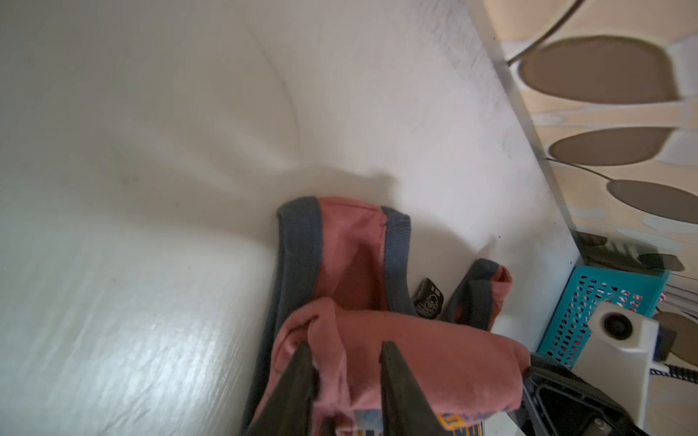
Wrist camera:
**how far r the fingers from the straps located at <340, 249>**
53 millimeters

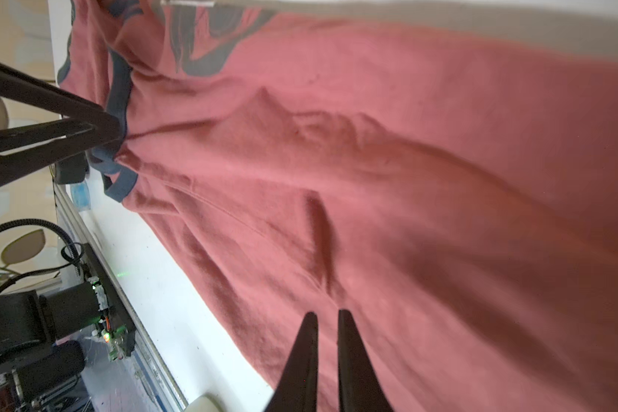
**how far r the fingers from the cloth located at <385, 159>**
64 millimeters

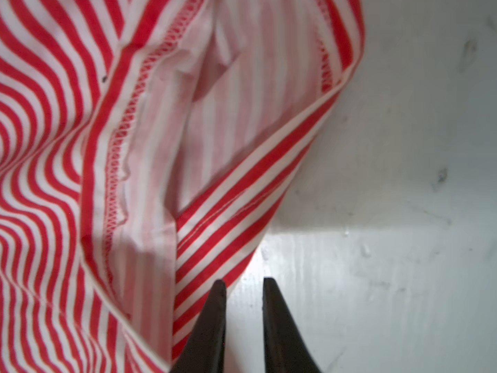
**how far r the fingers from the hem located at <227, 210>**
32 millimeters

